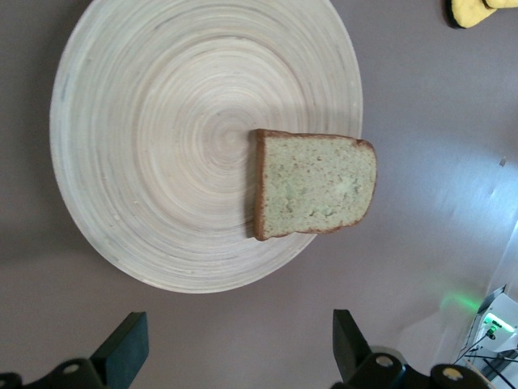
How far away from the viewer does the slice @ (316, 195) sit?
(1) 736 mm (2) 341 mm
(2) 341 mm
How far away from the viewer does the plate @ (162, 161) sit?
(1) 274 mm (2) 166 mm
(1) 274 mm
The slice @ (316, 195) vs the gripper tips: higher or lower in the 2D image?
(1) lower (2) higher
(2) higher
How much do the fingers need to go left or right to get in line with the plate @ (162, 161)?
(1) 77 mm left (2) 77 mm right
(1) 77 mm left
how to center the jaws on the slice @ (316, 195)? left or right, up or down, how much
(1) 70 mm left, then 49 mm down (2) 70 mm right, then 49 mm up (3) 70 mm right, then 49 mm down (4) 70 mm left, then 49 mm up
(2) 70 mm right, then 49 mm up
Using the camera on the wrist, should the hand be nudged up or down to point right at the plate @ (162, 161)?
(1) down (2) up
(2) up
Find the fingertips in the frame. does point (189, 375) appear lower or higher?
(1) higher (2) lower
(2) lower
